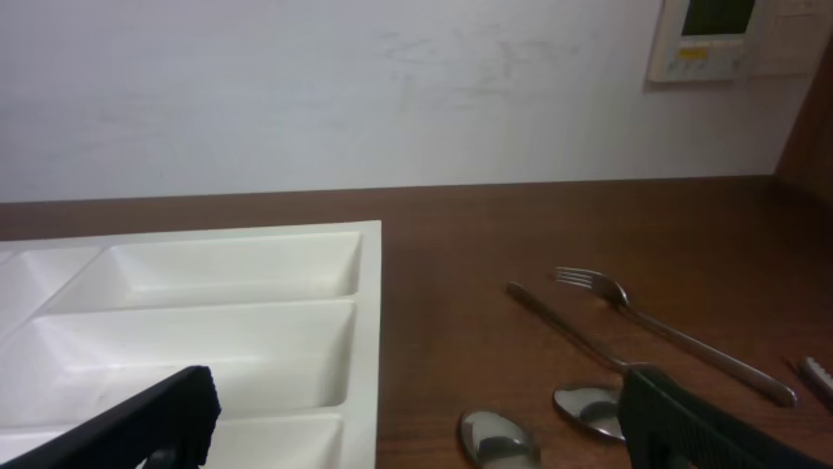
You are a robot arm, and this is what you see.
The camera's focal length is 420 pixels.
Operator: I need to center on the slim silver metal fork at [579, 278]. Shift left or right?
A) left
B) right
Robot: B
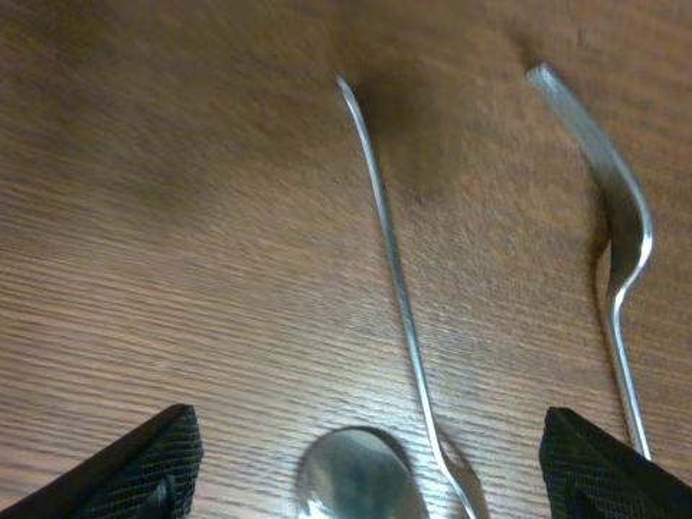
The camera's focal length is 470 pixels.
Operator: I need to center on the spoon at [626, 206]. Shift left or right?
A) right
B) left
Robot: A
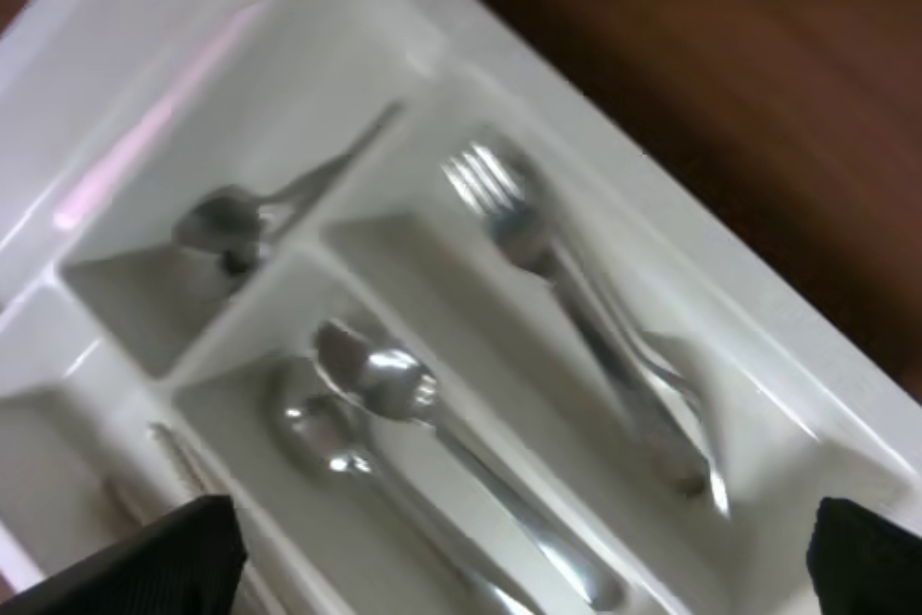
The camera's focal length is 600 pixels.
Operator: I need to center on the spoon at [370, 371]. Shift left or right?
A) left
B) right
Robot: A
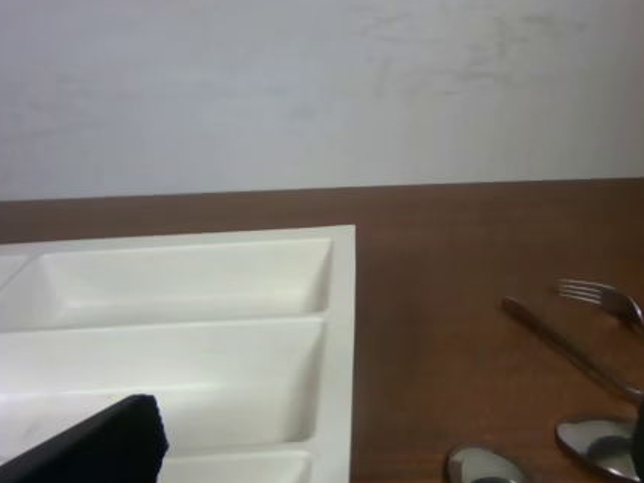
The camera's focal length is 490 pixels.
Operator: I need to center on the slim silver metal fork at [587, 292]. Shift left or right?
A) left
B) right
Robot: B
